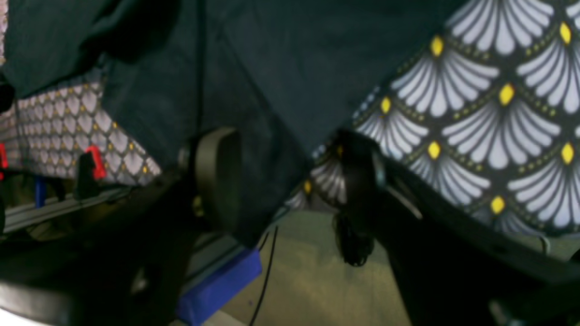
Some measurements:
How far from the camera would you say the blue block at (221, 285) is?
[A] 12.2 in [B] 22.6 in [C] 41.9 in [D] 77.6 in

A

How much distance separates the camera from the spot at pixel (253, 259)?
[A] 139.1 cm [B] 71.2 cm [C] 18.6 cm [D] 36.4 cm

D

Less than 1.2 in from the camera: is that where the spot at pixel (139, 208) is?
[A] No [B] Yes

A

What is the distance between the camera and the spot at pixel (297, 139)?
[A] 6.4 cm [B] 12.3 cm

B

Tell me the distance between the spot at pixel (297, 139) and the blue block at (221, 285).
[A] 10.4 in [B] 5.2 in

A

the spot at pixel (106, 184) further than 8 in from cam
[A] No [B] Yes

B

